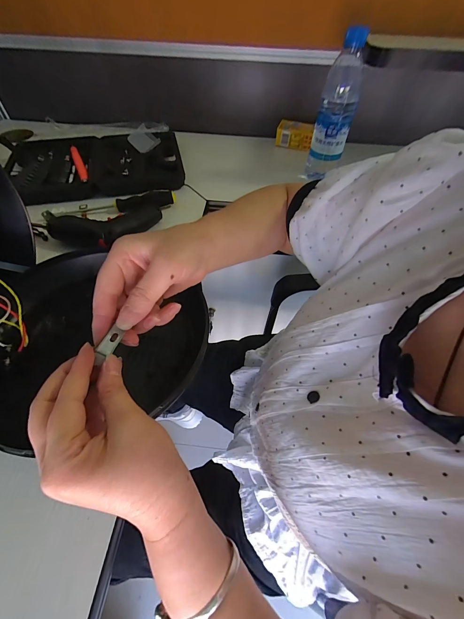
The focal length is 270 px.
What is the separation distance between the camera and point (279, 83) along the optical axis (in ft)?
2.02

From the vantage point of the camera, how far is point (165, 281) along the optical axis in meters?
0.21

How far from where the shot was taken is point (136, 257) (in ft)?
0.71

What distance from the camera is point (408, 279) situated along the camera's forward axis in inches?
8.14

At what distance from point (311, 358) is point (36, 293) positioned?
34.4 cm

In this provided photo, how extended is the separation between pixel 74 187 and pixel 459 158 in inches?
21.95

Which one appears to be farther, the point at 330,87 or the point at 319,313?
the point at 330,87

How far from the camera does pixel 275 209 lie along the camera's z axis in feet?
1.12

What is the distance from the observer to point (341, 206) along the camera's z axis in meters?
0.28

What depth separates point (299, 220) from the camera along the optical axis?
0.30 meters

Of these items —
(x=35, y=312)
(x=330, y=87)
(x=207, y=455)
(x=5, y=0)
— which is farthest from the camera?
(x=207, y=455)

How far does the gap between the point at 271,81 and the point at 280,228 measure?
1.549 feet

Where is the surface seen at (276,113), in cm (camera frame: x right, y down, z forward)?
(11.5, -50.1, 70.1)

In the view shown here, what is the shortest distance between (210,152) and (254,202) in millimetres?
364

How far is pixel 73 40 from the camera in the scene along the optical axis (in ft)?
1.89

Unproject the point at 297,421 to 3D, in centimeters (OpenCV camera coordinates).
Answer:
(5.7, 9.7, 23.6)

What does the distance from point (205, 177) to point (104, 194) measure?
0.656 ft

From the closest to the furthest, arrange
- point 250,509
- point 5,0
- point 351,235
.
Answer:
point 351,235 < point 250,509 < point 5,0

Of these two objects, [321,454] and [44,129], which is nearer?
[321,454]

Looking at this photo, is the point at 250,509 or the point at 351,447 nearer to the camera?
the point at 351,447

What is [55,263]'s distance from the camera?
0.36 m

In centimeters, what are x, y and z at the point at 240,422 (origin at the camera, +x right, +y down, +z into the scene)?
(1.4, 19.3, 46.7)

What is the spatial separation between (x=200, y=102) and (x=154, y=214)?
0.42 meters
